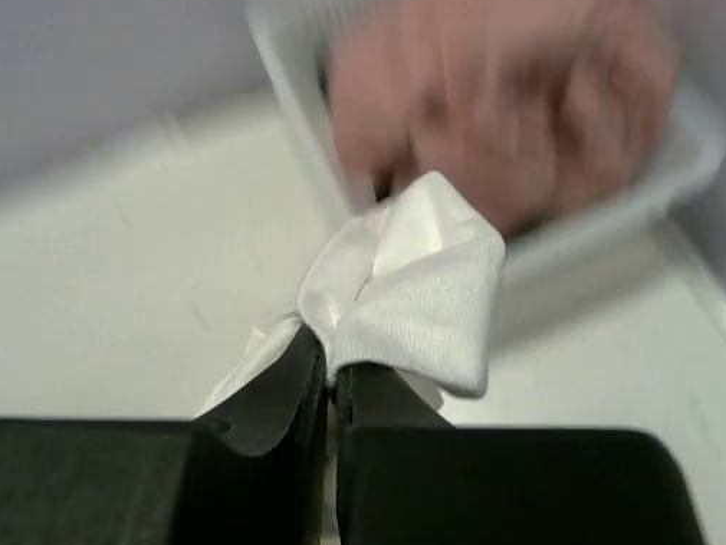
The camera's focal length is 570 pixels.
Now find how far the spot at pixel (519, 281) is from the basket near (594, 233). Report lengths in mm. Roughly is fine. Leave out the unit.
89

Now find how far the spot at pixel (187, 373) is from the spot at pixel (437, 76). Report lengths in mm. Roughly is fine. Leave out the unit.
297

Now find how far the spot at pixel (308, 335) is from the spot at pixel (33, 135). Report lengths in mm. Roughly is fine. Leave out the unit.
584

